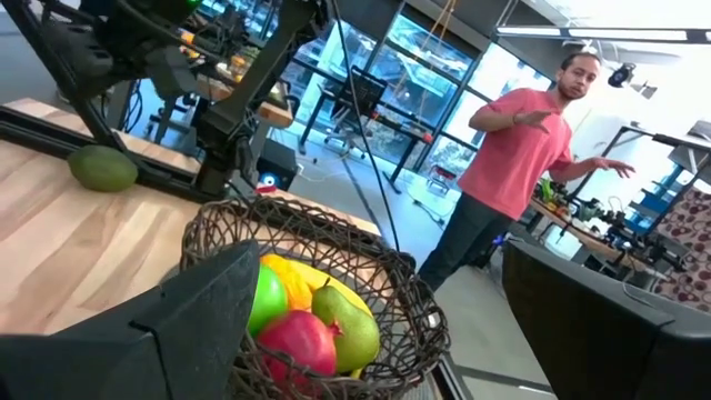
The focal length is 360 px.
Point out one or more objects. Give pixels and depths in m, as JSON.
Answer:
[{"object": "basket", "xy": [322, 311], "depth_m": 0.386}]

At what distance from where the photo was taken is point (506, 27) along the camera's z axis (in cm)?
423.7

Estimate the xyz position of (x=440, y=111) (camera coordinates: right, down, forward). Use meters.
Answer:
(1.139, -1.123, 4.750)

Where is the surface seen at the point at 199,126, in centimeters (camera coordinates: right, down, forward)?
(-25.0, -11.6, 58.7)

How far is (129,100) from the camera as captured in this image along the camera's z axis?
1.56 meters

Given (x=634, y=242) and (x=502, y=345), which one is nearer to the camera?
(x=502, y=345)

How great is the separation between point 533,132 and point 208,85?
143.8cm

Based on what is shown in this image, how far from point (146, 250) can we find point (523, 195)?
1.71 metres

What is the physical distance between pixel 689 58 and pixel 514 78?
67.59 inches

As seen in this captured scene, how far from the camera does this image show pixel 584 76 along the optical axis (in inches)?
65.22

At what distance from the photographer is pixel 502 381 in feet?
6.46

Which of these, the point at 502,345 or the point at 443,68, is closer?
the point at 502,345

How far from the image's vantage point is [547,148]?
5.689 feet

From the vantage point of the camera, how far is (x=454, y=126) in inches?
190.72

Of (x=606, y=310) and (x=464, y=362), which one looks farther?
(x=464, y=362)

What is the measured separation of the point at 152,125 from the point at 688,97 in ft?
17.22

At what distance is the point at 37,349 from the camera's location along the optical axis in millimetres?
41

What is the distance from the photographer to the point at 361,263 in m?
0.68
